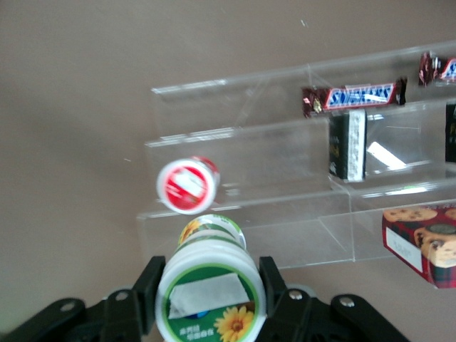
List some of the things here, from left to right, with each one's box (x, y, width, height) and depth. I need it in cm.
1. red white canister: [157, 157, 62, 58]; 27.3 cm
2. Snickers candy bar: [302, 77, 105, 41]; 38.3 cm
3. red cookie box: [382, 203, 74, 85]; 22.3 cm
4. Snickers candy bar: [418, 52, 38, 34]; 36.8 cm

